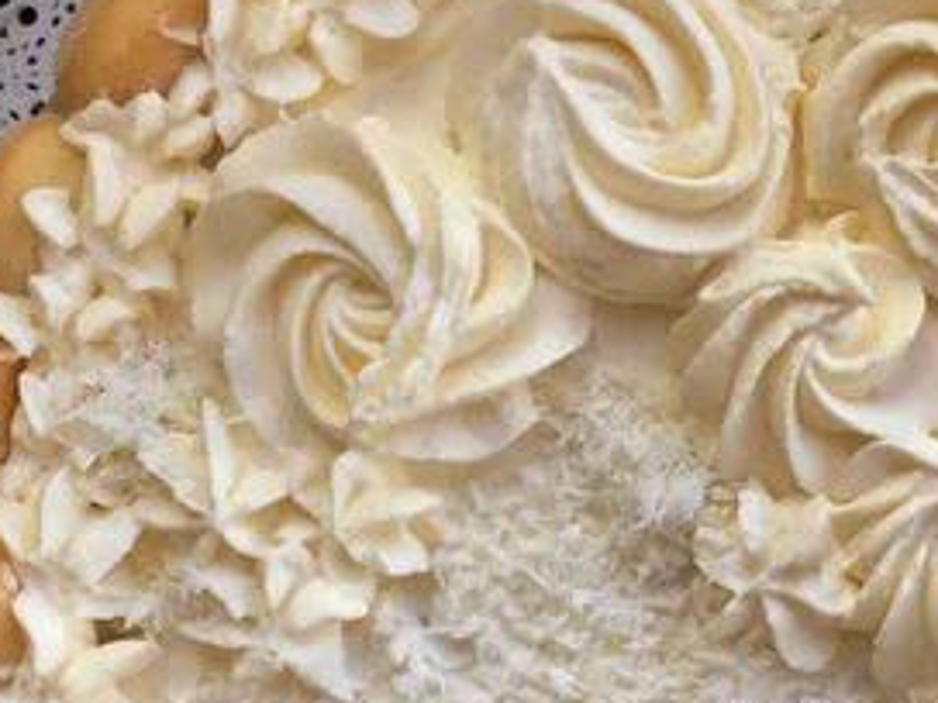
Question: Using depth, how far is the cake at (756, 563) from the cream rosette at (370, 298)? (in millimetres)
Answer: The distance is about 68 millimetres.

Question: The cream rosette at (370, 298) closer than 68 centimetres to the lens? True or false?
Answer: True.

